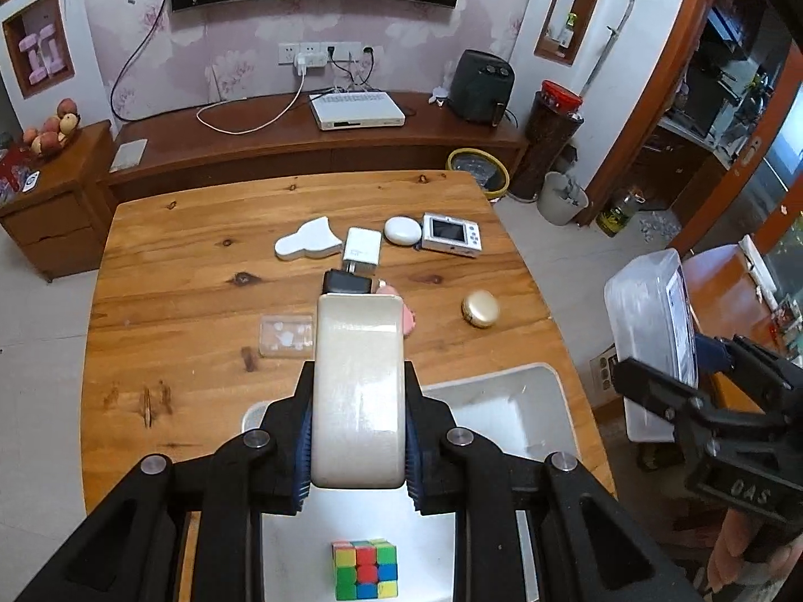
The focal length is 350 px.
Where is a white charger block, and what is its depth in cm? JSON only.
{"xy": [359, 343], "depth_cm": 9.5}
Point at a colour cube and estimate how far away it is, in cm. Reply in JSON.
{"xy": [365, 568], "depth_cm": 21.8}
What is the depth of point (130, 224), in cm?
45.3
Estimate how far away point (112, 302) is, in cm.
37.9
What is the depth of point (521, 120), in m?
1.472
